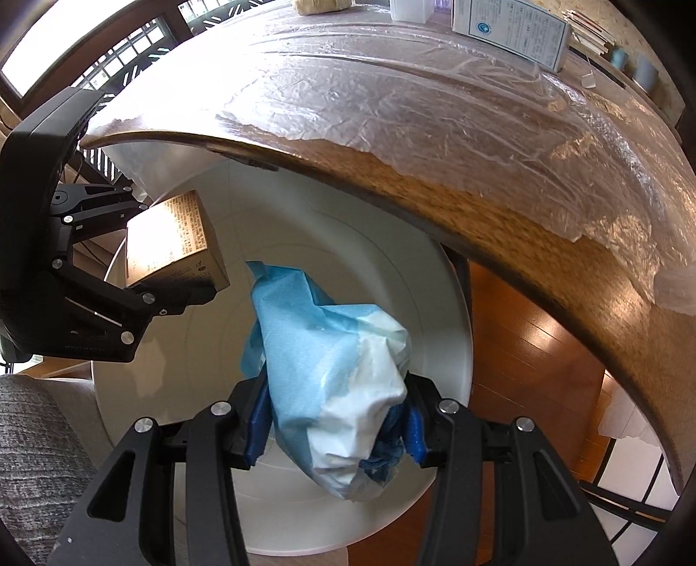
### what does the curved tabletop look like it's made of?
It looks like wood, with clear plastic film over the top.

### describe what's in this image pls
A black gripper holds a crumpled blue and white wrapper over a large whitish round bin or tub, while another black gripper at the left holds a small tan box beside a plastic-covered wooden table.

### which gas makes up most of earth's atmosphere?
nitrogen

### What's the camera depth reading for the carton at <173, 243>? (in cm)
~9.9 cm

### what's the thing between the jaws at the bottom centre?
a crumpled blue and white wrapper

